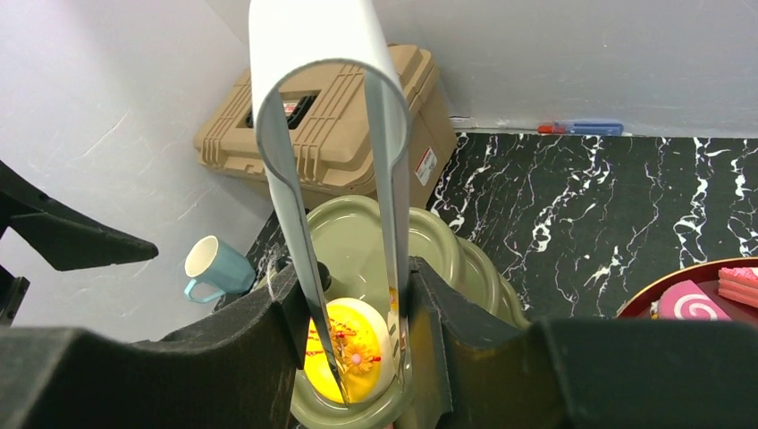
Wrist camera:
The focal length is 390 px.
To open up the sideways distance to the pink cake slice near <686, 303>, should the arm shift left or right as seen by the wrist camera?

left

From the camera's point of view, which way should the gripper move to get away from the pink cake slice near <686, 303>, left or right?

left

Which wording, closer to or farther from, turns 'the pink cake slice near <686, 303> is ___ the lens than the yellow pastry near <372, 364>' into a correct statement?

farther from

